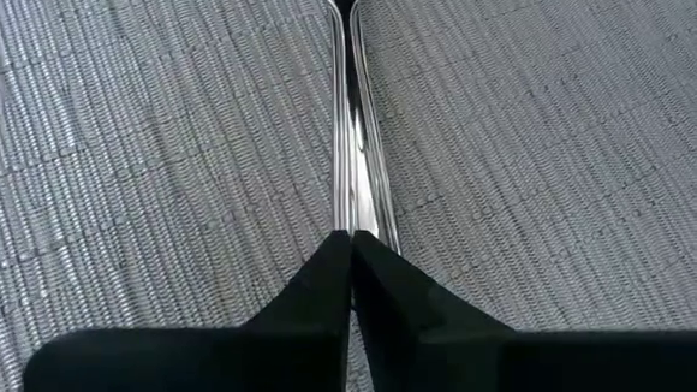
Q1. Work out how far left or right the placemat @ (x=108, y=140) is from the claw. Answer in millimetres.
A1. 70 left

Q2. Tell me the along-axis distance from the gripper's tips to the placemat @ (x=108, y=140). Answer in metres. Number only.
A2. 0.012

